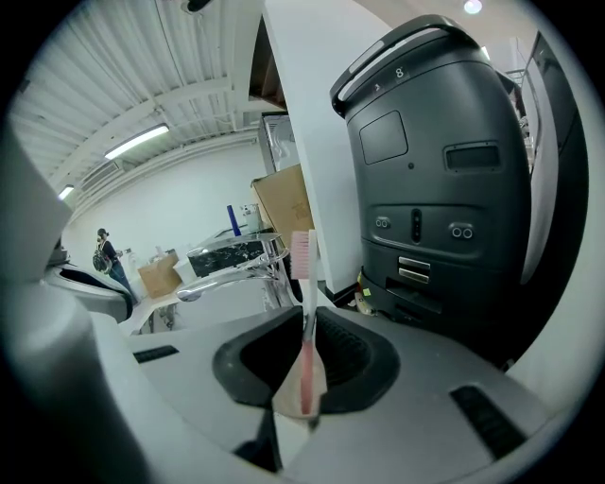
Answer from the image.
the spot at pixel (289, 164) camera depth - 1404 millimeters
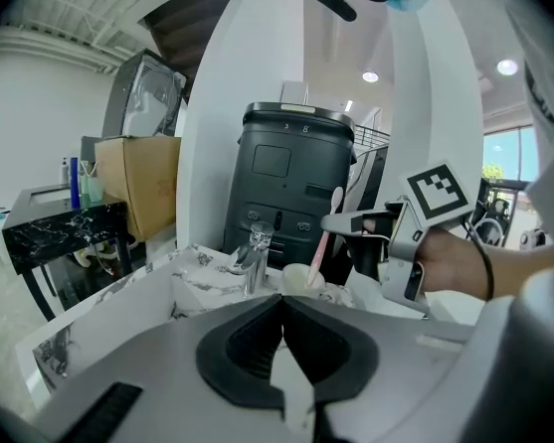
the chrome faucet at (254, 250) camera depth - 249 millimeters
